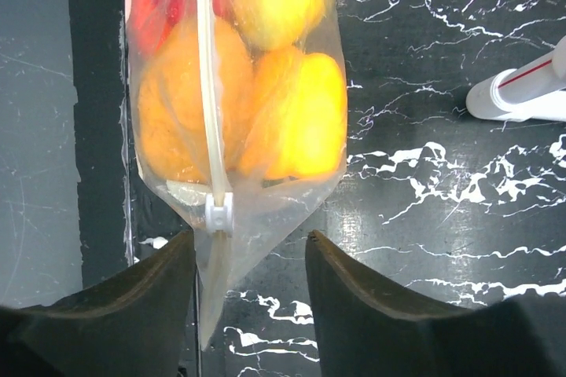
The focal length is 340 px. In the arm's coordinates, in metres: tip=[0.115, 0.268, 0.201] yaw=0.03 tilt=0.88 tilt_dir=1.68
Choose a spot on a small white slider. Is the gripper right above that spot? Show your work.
Small white slider: pixel (218, 214)
Where the gripper would land: (266, 211)
Error right in the image ≈ -0.012 m
Error up in the image ≈ 0.010 m
Image right, in the arm's axes = (cos(yaw), sin(yaw)) = (cos(0.03), sin(0.03)) = (1.000, 0.030)
Image up, in the arm's axes = (-sin(yaw), cos(yaw)) = (-0.030, 1.000)
Move = error right · image right + error up · image up = -0.012 · (1.000, 0.030) + 0.010 · (-0.030, 1.000) = (-0.012, 0.010) m
Target = tip + move = (0.115, 0.268) + (-0.012, 0.010) = (0.103, 0.278) m
Distance to move = √((-0.012)² + 0.010²) = 0.016 m
Lined up (within 0.02 m)? 0.016 < 0.02, so yes
